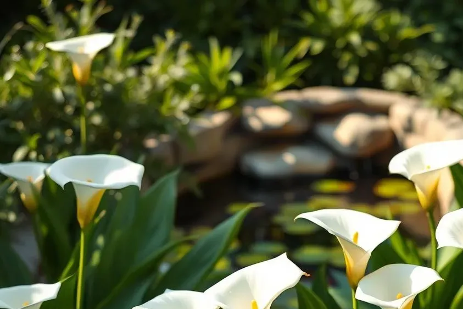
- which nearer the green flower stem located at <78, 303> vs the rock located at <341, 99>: The green flower stem.
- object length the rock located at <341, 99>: 40 centimeters.
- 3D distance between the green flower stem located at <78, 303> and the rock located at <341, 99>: 194 centimeters.
